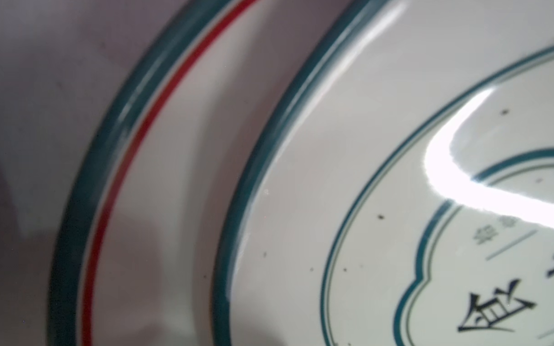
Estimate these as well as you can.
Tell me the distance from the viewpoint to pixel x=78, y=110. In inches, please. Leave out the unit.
2.7
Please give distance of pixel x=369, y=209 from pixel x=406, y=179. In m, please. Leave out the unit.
0.011
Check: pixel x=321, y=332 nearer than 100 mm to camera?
Yes
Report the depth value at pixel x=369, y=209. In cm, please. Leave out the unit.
8.0
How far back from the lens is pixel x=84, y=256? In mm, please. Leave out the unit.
64
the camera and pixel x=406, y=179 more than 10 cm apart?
No
